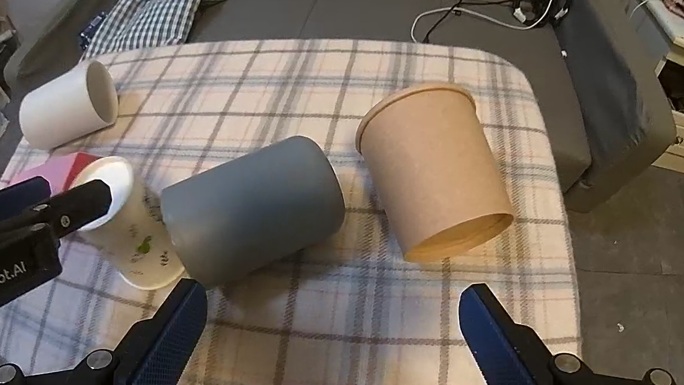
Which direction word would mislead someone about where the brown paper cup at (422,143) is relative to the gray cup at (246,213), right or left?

left

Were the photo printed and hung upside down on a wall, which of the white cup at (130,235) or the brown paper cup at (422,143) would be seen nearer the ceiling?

the white cup

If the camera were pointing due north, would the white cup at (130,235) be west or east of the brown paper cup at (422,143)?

west

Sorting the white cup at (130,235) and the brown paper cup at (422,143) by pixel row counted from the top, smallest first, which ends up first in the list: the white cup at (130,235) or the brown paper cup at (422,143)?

the brown paper cup

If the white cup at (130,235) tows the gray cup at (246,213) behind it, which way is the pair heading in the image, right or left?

left

